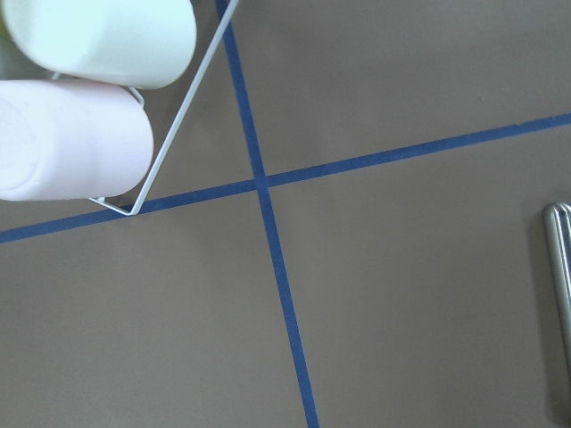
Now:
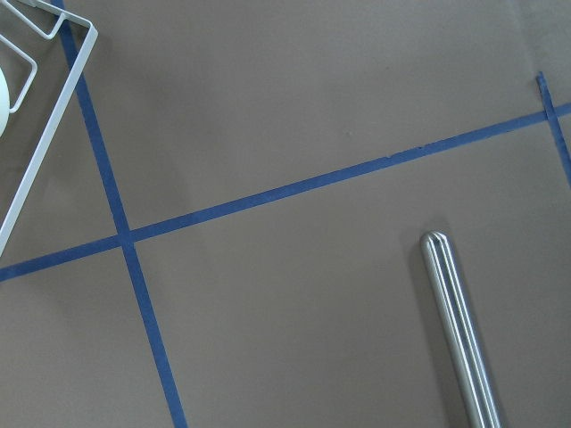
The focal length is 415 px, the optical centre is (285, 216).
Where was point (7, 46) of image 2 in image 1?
out of view
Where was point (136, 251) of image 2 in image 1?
[270, 195]
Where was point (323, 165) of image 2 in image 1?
[453, 128]
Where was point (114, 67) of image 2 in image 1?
[261, 17]
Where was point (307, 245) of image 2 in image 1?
[430, 205]
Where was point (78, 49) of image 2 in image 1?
[227, 0]
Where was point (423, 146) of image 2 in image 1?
[554, 117]
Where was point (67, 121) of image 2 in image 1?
[215, 67]
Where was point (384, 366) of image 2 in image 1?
[494, 328]
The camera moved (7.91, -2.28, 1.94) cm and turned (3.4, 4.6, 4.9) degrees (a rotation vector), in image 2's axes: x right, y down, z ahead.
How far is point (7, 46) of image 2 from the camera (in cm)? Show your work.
Match in image 1: out of view, so can't triangulate
Estimated depth: about 33.4 cm
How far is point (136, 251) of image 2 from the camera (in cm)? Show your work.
Match in image 1: (270, 195)
Lens distortion: small
Without the rotation = (270, 195) rotated by (-3.4, -4.6, -4.9) degrees = (236, 222)
Parallax in x = 236 - 136 = 100 px
Pixels from centre = 236 - 285 = -49 px
Depth = (focal length * move right - pixels from centre * move ahead) / parallax = (415 * 7.91 - (-49) * 1.94) / 100 = (3282.65 - (-95.06)) / 100 = 3377.71 / 100 = 33.8 cm
